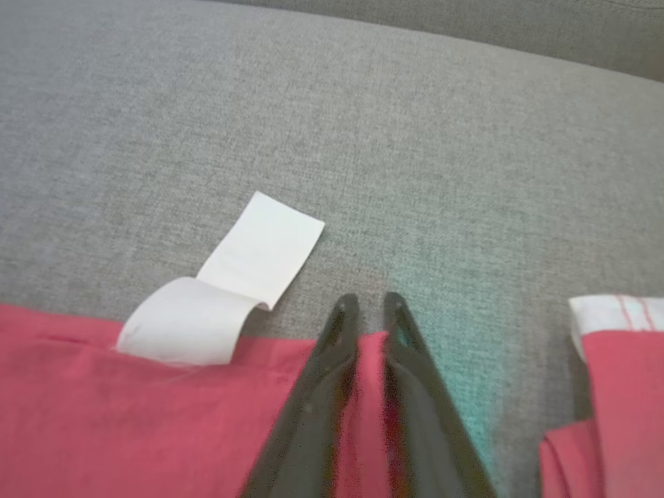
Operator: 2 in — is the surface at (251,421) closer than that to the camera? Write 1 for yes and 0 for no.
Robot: 0
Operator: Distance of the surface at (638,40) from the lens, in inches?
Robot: around 10 in
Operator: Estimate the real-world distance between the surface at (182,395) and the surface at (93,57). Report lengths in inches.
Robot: around 6 in
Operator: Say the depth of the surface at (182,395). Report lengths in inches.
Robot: around 3 in
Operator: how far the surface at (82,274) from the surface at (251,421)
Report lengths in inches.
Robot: around 3 in
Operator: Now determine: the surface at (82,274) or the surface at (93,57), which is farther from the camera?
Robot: the surface at (93,57)
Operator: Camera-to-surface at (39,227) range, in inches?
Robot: around 4 in
